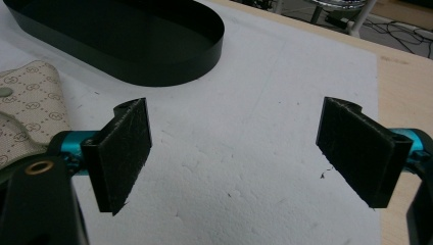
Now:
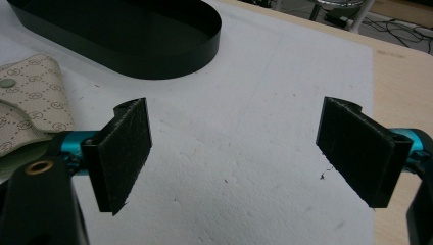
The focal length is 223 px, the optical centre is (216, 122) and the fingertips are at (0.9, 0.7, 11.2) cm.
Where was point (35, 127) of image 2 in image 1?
[32, 140]
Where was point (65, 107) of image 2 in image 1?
[64, 117]
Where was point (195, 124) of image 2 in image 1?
[197, 134]
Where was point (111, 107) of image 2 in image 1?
[111, 110]
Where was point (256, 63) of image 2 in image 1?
[260, 70]
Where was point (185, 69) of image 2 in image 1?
[187, 76]
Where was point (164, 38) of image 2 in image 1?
[166, 43]
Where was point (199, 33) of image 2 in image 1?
[202, 38]
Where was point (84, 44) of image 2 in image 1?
[83, 50]
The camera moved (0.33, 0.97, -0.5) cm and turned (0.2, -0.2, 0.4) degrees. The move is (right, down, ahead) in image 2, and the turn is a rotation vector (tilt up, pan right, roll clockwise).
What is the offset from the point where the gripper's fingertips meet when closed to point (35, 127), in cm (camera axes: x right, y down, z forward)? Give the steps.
Same point in image 1: (32, 140)
Lens distortion: small
Without the rotation = (32, 140) rotated by (-0.2, 0.2, -0.4) degrees = (33, 142)
Parallax in y = 142 - 127 = 15 px
Pixels from centre = 142 - 122 = 20 px
Depth = (focal length * move down - pixels from centre * move ahead) / parallax = (223 * 0.97 - 20 * (-0.5)) / 15 = (216.31 - (-10)) / 15 = 226.31 / 15 = 15.1 cm
Right of the camera ≈ -12.4 cm
Down from the camera ≈ 0.4 cm
From the fingertips = (right, down, depth) - fingertips = (-12.4, 0.4, 15.1) - (0.9, 0.7, 11.2) = (-13.3, -0.3, 3.9) cm
Between the fingers? no
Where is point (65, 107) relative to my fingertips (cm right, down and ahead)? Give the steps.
Same point in image 1: (64, 117)
Lens distortion: small
Without the rotation = (64, 117) rotated by (-0.2, 0.2, -0.4) degrees = (65, 119)
Parallax in y = 119 - 107 = 12 px
Pixels from centre = 119 - 122 = -3 px
Depth = (focal length * move down - pixels from centre * move ahead) / parallax = (223 * 0.97 - (-3) * (-0.5)) / 12 = (216.31 - 1.5) / 12 = 214.81 / 12 = 17.9 cm
Right of the camera = (x - centre x) * depth / focal length = (65 - 216) * 17.9 / 223 = -12.1 cm
Down from the camera = (y - centre y) * depth / focal length = (107 - 122) * 17.9 / 223 = -1.2 cm
From the fingertips = (right, down, depth) - fingertips = (-12.1, -1.2, 17.9) - (0.9, 0.7, 11.2) = (-13.0, -1.9, 6.7) cm
Between the fingers? no
